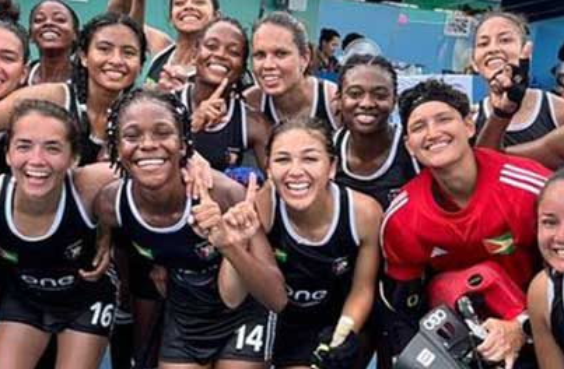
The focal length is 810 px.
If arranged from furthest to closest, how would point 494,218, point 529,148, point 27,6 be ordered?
point 27,6 > point 529,148 > point 494,218

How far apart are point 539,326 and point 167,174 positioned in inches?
46.6

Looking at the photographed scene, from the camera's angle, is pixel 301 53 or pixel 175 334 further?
pixel 301 53

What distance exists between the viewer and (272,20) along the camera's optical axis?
10.8ft

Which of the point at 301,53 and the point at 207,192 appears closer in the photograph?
the point at 207,192

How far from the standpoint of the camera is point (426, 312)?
262 centimetres

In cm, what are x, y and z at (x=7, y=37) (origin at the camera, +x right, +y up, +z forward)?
(-106, 57, 309)

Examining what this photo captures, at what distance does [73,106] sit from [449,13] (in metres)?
11.2

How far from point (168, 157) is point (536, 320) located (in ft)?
3.89

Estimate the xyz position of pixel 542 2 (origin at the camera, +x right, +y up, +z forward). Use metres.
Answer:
(5.26, 3.69, 17.00)

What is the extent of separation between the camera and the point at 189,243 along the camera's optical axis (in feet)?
8.64

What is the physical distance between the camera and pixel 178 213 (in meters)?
2.63

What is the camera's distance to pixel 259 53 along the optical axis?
328cm

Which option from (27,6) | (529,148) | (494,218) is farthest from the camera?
(27,6)

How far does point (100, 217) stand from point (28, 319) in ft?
1.45

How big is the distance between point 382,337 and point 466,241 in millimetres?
634

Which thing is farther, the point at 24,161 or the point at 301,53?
the point at 301,53

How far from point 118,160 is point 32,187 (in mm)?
305

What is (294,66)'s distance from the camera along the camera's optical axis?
3274 mm

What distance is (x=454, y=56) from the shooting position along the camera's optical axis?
13.7 m

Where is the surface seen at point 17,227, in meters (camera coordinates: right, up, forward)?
(-0.87, -0.14, 2.61)

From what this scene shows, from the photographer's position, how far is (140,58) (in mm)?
3158

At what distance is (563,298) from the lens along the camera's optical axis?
2178 millimetres
